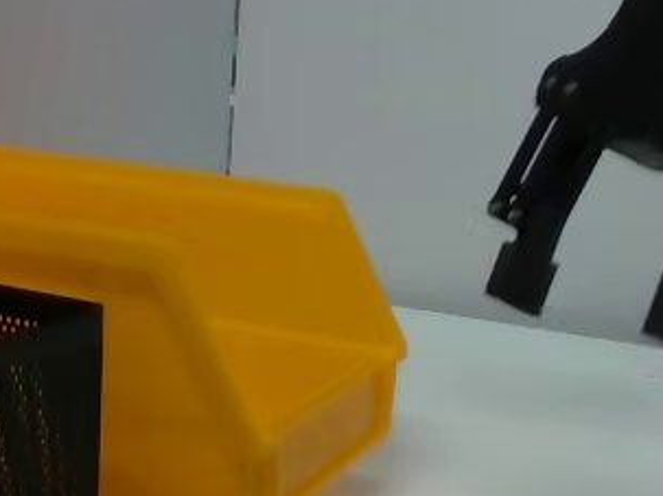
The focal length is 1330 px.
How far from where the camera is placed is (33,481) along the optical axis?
35.5 cm

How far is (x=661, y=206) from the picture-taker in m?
0.833

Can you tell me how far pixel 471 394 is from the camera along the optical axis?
685mm

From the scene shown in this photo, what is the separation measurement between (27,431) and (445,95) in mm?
556

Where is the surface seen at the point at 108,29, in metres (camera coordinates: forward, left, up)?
(0.752, 0.126, 0.124)

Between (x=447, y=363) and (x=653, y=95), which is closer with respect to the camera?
(x=653, y=95)

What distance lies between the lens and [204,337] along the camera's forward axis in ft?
1.362

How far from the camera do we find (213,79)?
877 mm

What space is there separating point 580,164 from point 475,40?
1.504 ft

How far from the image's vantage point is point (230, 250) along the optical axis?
549mm

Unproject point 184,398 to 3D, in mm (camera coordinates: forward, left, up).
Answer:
(423, 46, -48)

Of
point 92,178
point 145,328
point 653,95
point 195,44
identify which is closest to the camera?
point 653,95

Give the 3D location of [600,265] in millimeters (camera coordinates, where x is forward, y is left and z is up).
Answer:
(851, -172, -11)

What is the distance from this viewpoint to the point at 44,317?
1.251 feet

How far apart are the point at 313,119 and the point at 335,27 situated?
63mm

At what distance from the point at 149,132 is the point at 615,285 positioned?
1.016 feet

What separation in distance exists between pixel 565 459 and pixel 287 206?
17.7 cm

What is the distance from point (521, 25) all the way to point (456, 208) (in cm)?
12.6

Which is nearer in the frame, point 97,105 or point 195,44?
point 97,105

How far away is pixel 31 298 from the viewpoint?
382 millimetres

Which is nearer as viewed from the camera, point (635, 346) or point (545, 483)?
point (545, 483)

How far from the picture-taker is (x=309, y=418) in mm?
456

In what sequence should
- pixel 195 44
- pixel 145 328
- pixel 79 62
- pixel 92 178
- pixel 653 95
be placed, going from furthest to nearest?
1. pixel 195 44
2. pixel 79 62
3. pixel 92 178
4. pixel 145 328
5. pixel 653 95
